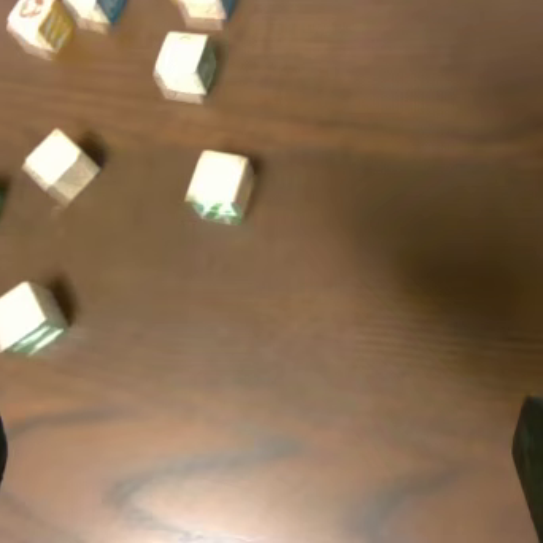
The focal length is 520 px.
<question>To get the block at column 26, row 323 out of the picture by the longest sideways route, do I slide it right or left?</question>
<answer>right</answer>
<question>If one arm comes in from the left edge of the photo and another from the right, which arm is farther from the block at column 26, row 323, left or right?</question>
<answer>right</answer>
